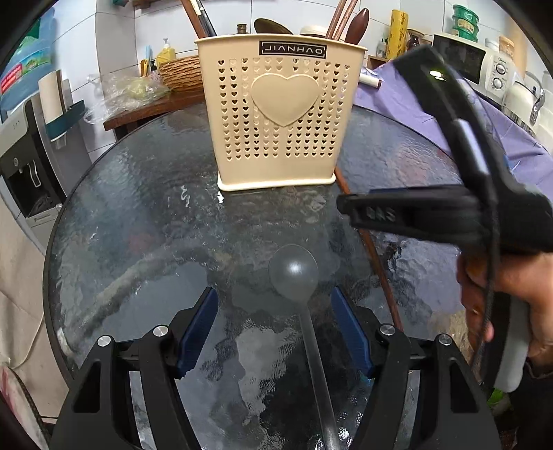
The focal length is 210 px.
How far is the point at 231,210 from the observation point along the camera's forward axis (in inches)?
8.04

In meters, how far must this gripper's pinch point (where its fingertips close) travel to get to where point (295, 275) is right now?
0.03

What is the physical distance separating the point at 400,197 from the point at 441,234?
1.09 inches

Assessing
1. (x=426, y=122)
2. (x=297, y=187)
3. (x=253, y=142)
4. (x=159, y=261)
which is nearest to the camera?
(x=159, y=261)

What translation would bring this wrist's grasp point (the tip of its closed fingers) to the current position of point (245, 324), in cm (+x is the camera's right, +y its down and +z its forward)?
(-2.1, 2.7, 0.4)

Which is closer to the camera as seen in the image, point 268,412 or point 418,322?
point 268,412

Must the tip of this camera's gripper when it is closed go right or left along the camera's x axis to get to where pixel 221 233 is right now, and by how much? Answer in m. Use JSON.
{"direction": "left", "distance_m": 0.048}

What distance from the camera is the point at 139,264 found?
160 millimetres

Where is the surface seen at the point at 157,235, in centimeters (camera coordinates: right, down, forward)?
(-11.4, 0.2, 18.2)

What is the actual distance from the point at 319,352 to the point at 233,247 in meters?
0.11

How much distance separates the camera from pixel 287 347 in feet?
0.41

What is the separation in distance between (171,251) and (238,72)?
0.16 m

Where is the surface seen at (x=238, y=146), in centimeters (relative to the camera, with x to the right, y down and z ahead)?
(-3.5, -8.1, 18.5)

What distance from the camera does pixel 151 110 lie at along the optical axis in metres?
0.54

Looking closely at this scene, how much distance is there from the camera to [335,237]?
18.5 cm

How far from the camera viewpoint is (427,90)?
0.06 meters

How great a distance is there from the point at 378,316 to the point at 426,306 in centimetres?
5.0

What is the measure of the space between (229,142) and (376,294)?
0.593ft

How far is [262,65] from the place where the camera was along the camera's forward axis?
126 mm

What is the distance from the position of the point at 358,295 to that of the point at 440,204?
0.330 ft

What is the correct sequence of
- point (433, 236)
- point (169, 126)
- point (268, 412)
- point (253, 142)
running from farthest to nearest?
point (169, 126) > point (253, 142) > point (268, 412) > point (433, 236)

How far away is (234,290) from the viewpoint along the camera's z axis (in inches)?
5.91

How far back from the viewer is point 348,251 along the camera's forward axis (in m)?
0.18

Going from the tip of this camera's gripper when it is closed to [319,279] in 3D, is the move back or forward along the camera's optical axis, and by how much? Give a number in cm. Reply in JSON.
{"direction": "forward", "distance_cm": 2.7}

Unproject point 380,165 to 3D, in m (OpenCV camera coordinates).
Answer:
(0.154, -0.100, 0.278)

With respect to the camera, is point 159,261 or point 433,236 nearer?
point 433,236

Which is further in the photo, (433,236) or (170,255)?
(170,255)
